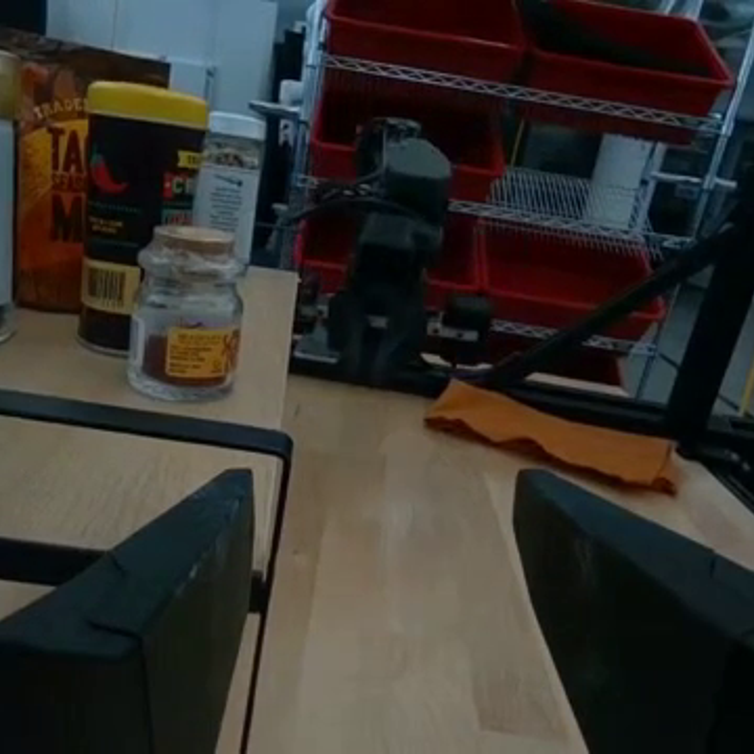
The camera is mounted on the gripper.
(1) What's the actual width across the small amber jar at column 189, row 302? Round it.
Solution: about 4cm
(2) How far is the small amber jar at column 189, row 302 from where the picture was taken? Round it.
Solution: about 24cm
(3) How long is the small amber jar at column 189, row 302? Round it.
Solution: about 6cm
(4) how far is the small amber jar at column 189, row 302 from the amber label at column 200, row 357 in real life
Round it.
Solution: about 2cm
